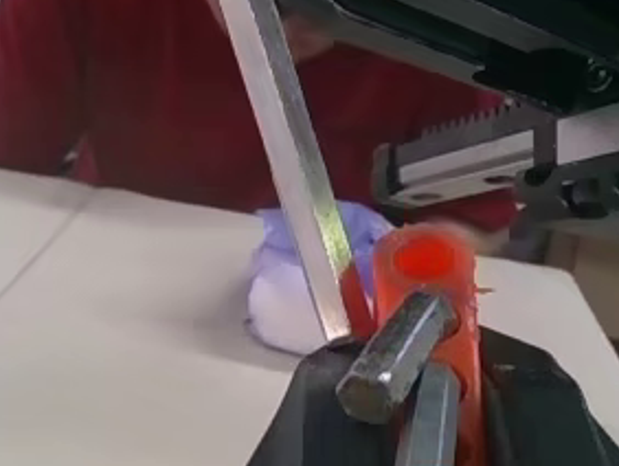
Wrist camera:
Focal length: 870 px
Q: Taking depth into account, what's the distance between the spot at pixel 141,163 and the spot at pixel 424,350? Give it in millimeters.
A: 817 mm
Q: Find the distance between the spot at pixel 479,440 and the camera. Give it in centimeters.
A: 7.5 cm
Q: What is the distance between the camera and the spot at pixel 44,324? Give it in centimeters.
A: 47.5 cm
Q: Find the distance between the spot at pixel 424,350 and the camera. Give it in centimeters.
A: 7.4 cm
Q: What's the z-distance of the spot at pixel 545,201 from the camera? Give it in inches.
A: 5.2 in
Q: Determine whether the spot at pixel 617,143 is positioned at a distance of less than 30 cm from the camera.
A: yes
